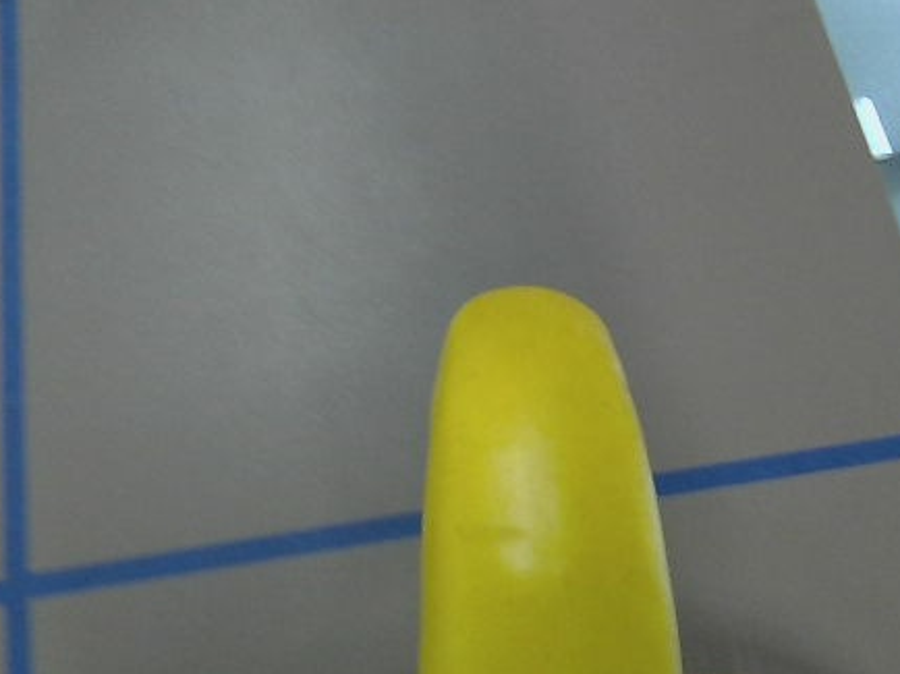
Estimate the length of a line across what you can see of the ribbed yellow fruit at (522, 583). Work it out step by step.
Physical size ≈ 3.6 cm
Edges: (424, 583), (668, 583)
Size in the image = 668 - 424 = 244 px
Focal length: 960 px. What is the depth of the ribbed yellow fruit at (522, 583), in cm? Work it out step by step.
Distance from the camera = focal length · physical size / size in the image = 960 · 3.6 / 244 = 14.2 cm
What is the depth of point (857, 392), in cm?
40.6
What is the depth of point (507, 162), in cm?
44.6
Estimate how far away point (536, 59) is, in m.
0.466
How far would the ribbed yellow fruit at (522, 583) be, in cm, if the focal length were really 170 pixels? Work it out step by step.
Distance from the camera = focal length · physical size / size in the image = 170 · 3.6 / 244 = 2.5 cm
